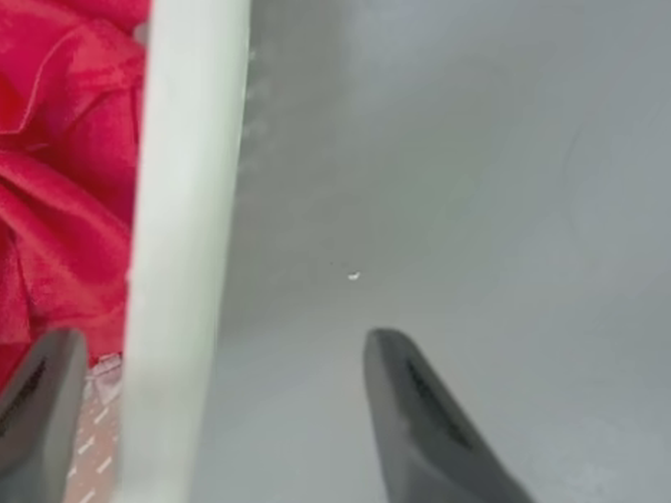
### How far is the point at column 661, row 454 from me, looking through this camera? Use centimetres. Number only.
29.3

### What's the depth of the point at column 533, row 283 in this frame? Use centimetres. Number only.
27.9

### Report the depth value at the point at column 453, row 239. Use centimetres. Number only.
27.5

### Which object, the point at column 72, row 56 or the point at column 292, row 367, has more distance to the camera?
point at column 292, row 367

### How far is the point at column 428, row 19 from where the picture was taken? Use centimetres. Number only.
25.9

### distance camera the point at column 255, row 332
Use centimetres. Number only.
28.2

